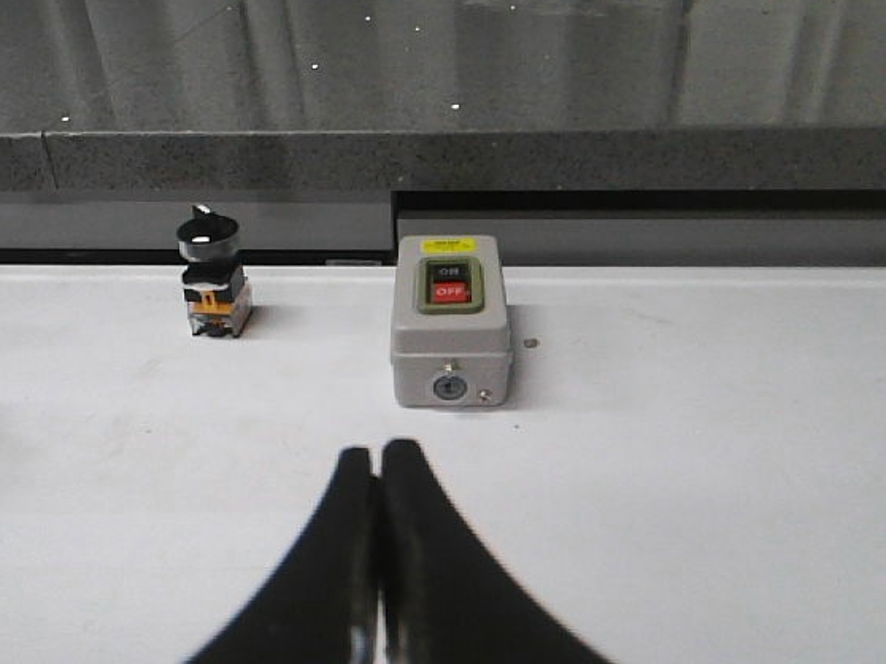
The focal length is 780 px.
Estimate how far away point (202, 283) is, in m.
0.439
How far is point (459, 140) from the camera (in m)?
0.472
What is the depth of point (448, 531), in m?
0.086
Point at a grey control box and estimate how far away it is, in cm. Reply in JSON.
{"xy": [450, 316], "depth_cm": 37.6}
